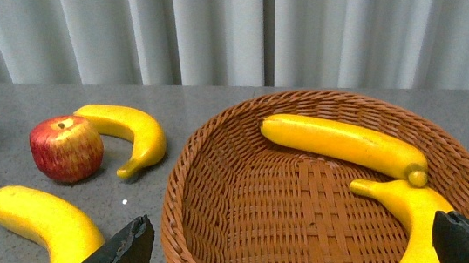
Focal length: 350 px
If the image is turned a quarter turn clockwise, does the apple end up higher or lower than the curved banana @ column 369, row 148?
Higher
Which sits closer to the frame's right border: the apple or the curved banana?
The curved banana
